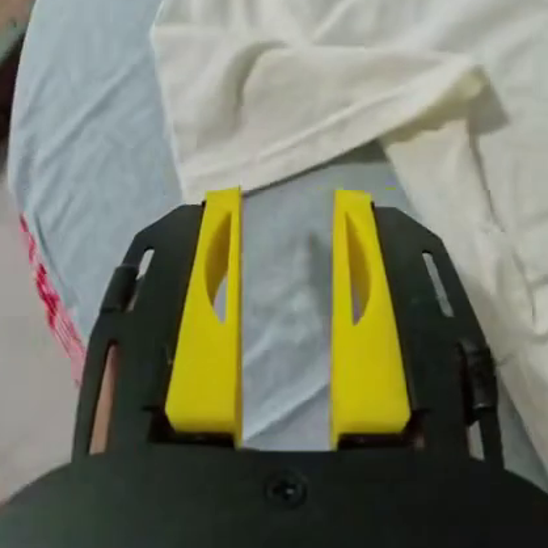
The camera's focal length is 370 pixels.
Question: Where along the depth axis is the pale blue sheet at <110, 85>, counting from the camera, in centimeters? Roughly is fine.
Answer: 28cm

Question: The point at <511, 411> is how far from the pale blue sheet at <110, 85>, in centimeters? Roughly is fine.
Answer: 41cm

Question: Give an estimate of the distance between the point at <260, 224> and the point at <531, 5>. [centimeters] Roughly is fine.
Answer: 26cm

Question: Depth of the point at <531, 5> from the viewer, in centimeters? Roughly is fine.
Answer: 18cm

